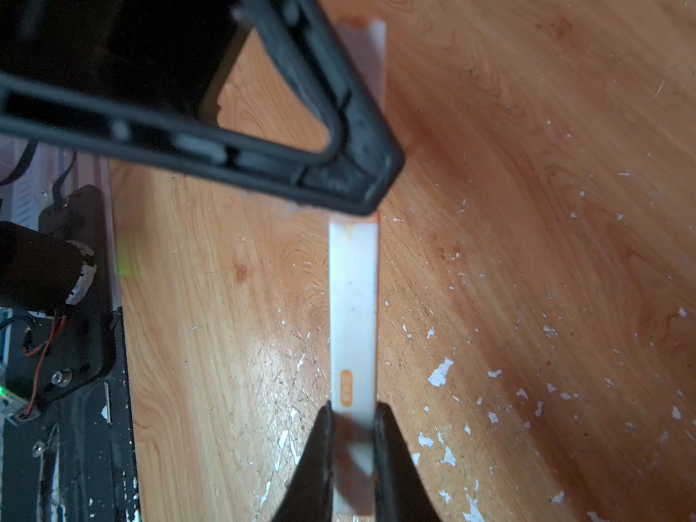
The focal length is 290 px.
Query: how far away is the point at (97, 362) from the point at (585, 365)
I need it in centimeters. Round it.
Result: roughly 37 cm
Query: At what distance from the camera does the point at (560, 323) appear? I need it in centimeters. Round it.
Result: roughly 19 cm
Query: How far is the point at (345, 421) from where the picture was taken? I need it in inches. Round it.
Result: roughly 3 in
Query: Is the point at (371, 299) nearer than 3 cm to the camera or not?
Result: no
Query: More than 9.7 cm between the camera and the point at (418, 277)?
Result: yes
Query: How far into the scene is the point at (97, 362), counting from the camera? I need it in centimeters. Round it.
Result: roughly 26 cm
